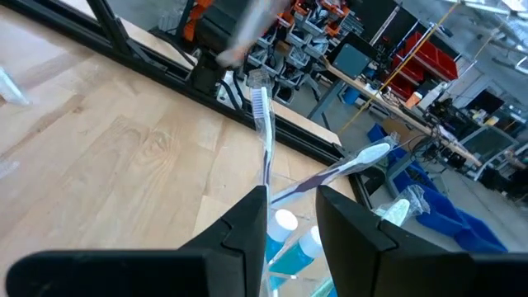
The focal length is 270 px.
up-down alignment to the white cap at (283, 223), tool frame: Down 8.7 cm
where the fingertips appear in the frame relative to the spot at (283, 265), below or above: Above
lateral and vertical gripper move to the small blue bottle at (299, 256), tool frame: Right 2.2 cm, then down 12.7 cm
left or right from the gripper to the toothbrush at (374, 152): Right
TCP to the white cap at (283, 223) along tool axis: 9.9 cm
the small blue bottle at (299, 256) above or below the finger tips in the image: Below
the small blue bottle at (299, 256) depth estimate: 25.2 cm
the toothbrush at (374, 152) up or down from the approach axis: Down
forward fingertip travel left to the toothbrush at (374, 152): 15.2 cm
